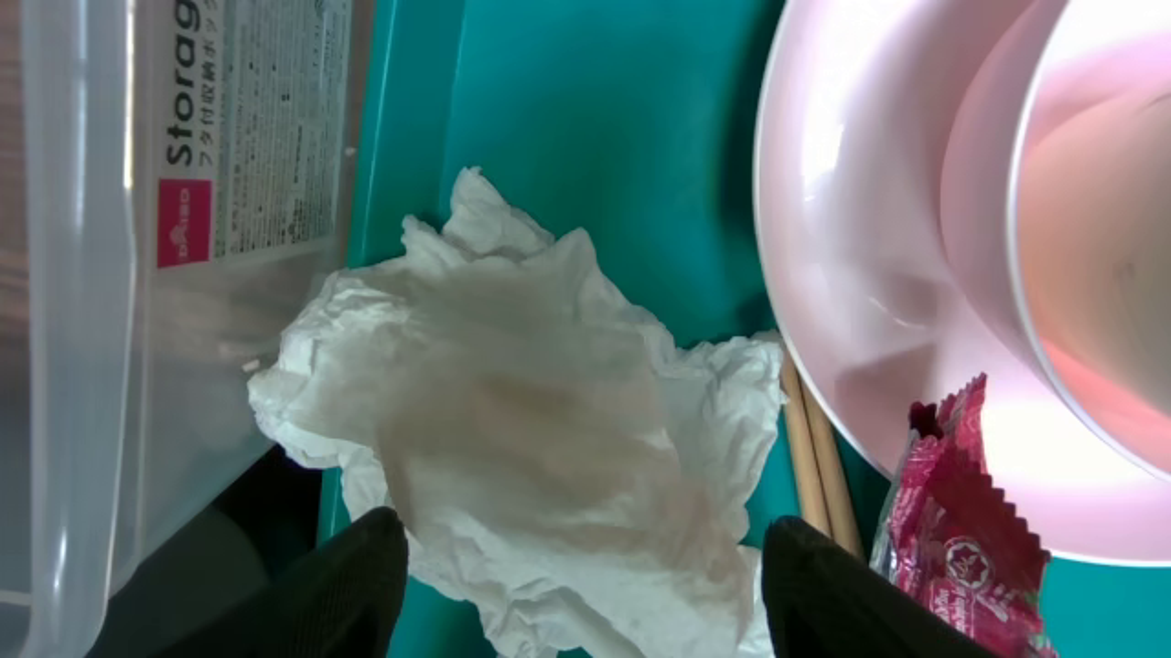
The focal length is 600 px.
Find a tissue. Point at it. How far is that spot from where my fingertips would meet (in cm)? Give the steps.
Where the fingertips would meet: pixel (582, 541), depth ≈ 9.5 cm
Tissue: pixel (558, 441), depth ≈ 11.5 cm
Ahead = object depth − fingertip depth = 11.5 − 9.5 = 2.0 cm
Right of the fingertips ≈ -0.5 cm
Down from the fingertips ≈ -1.2 cm
Straight-line distance = √(ahead² + right² + down²) = √(2.0² + (-0.5)² + (-1.2)²) = 2.4 cm
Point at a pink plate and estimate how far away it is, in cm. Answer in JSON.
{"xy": [875, 63], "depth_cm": 12.6}
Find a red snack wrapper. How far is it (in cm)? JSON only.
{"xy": [961, 556], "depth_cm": 11.0}
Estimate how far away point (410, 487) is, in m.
0.108
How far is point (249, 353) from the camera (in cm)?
10.8
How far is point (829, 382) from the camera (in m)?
0.131
